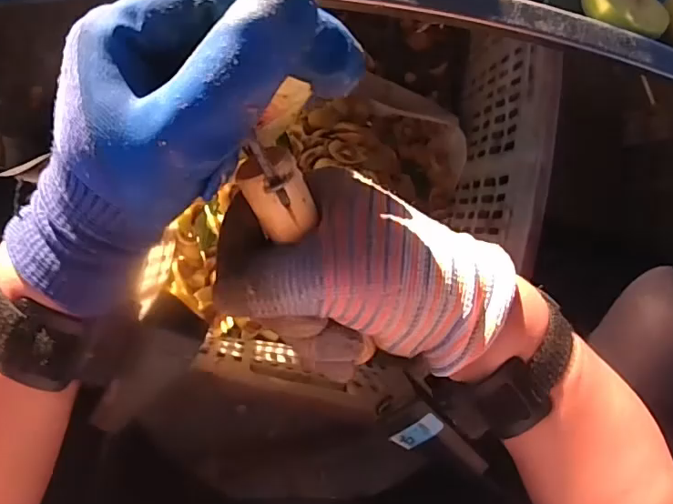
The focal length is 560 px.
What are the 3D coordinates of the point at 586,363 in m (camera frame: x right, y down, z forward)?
(0.127, 0.052, 0.256)

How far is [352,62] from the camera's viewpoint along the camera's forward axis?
188mm

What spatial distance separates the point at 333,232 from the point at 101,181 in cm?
9.4

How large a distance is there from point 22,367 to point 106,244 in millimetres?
63

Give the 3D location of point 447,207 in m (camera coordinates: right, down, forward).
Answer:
(0.142, -0.056, 0.697)

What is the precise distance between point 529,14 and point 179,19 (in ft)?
0.746

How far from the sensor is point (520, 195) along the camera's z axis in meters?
0.509

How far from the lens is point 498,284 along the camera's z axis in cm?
23.7

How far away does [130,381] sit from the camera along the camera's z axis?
233 mm

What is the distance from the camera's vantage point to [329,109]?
0.671 meters

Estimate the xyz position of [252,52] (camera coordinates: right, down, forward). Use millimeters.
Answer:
(-22, -57, 152)

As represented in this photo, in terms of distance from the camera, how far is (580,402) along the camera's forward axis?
9.76 inches

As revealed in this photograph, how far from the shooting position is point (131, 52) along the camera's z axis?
15.8 cm

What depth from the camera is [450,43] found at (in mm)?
723

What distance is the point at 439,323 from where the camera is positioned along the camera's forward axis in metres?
0.234
